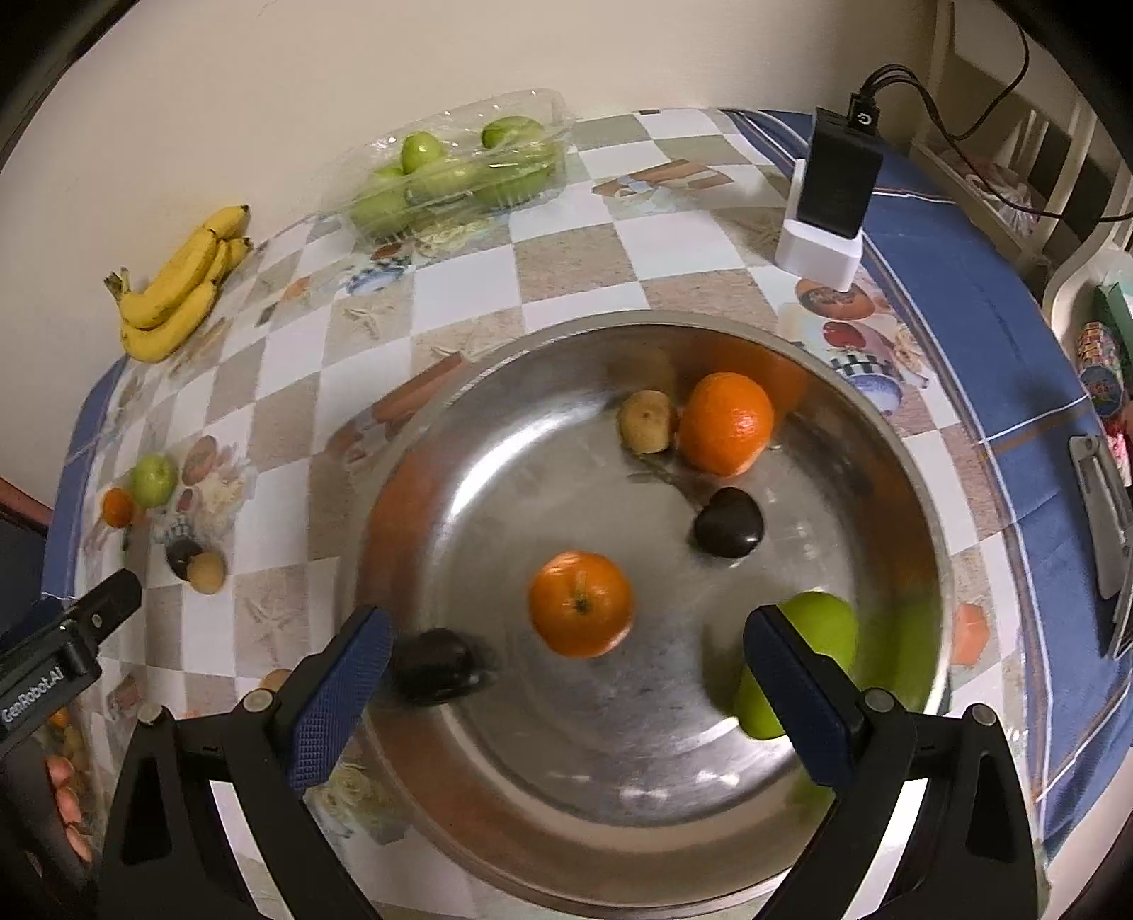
If the arm must grab whichever item is horizontally nearer the right edge of the image, which does it take, the brown fruit seen at [645, 422] or the green apple? the green apple
To guide a person at the camera from the green apple to the brown fruit seen at [645, 422], do I say go right or left? left
